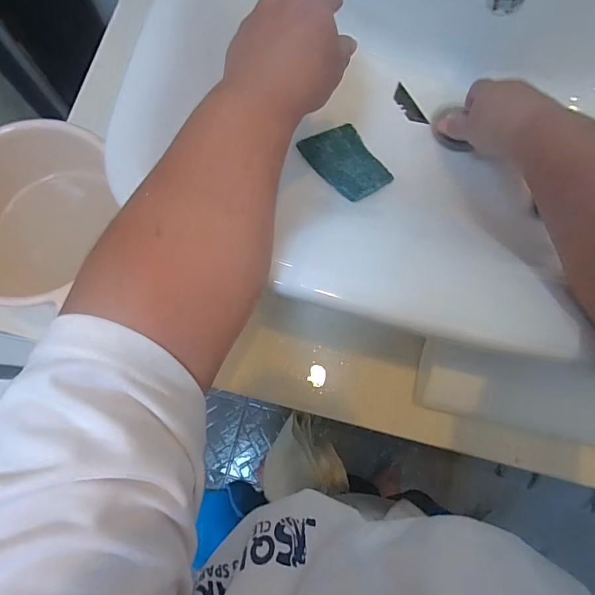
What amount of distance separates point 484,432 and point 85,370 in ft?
1.16

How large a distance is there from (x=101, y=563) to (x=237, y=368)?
25.9 cm

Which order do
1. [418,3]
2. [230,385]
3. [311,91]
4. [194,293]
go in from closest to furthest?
[194,293] < [311,91] < [230,385] < [418,3]

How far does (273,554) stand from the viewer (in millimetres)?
213

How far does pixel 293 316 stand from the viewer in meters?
0.42

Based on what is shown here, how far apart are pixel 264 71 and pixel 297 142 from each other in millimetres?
149

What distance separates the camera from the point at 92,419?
0.17 m

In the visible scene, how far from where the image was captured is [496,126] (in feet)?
1.12

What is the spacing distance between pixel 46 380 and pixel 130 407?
0.04 metres

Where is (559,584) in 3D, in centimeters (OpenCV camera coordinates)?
(12.3, 13.5, 19.2)

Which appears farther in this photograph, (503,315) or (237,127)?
(503,315)

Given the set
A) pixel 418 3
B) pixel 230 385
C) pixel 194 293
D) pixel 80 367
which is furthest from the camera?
pixel 418 3

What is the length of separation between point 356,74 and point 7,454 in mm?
439

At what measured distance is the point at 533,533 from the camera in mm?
803

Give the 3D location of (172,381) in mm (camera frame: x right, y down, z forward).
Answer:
(-60, 41, 198)

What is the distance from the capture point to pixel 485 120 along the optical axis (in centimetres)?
35.7

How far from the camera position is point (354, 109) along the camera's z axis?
0.42m

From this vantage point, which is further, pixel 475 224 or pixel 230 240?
pixel 475 224

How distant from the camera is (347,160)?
0.39 meters

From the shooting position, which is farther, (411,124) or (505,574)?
(411,124)

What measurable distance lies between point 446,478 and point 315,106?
1.12 meters

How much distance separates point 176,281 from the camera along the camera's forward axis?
7.80 inches

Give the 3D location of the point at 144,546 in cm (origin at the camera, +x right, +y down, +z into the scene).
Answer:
(-6.0, 9.7, 16.0)
